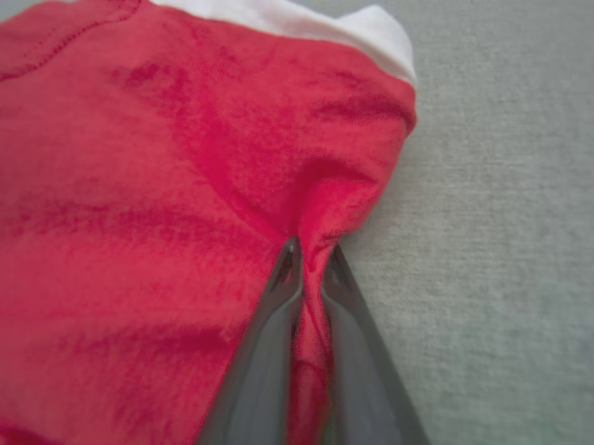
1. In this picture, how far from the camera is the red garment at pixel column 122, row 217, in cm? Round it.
11 cm.
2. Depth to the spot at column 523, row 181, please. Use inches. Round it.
4 in.
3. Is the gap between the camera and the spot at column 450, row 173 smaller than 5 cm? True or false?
False.
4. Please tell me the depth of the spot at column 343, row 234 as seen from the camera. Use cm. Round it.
9 cm.
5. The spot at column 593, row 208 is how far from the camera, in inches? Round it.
3 in.
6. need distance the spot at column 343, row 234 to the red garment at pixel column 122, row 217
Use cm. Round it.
8 cm.
